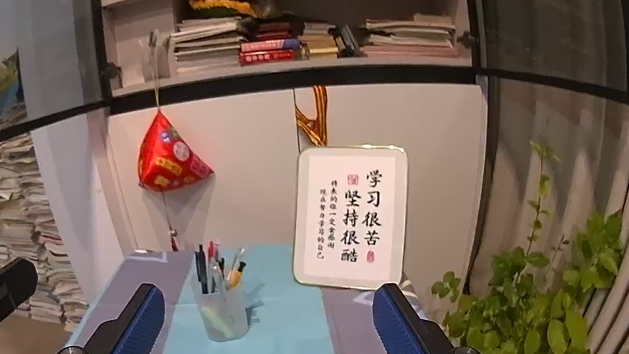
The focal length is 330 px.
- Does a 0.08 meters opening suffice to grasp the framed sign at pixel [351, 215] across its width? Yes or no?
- no
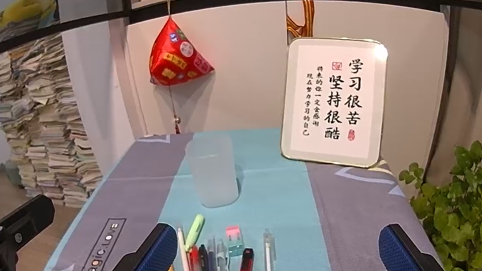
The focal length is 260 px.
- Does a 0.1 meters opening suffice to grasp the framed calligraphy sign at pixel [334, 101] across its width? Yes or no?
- no
